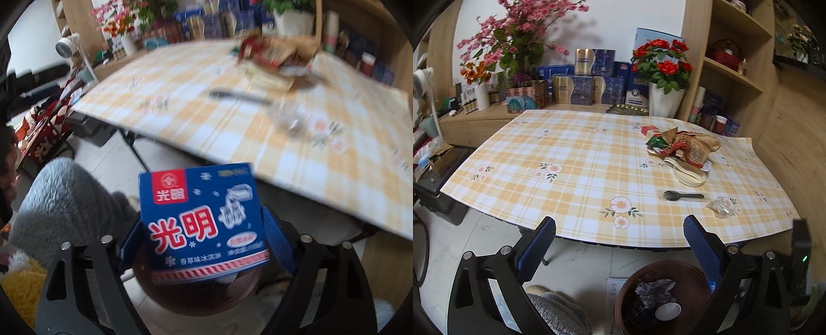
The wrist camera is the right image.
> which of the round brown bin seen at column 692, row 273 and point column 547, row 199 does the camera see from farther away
The round brown bin seen at column 692, row 273
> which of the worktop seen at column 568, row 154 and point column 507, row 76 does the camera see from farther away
Point column 507, row 76
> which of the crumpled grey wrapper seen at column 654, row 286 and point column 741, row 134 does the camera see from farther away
Point column 741, row 134
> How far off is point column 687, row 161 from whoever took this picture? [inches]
14.2 inches
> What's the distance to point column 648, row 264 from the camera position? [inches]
25.3 inches
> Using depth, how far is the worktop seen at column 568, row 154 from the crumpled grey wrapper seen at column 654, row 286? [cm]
47.5 centimetres
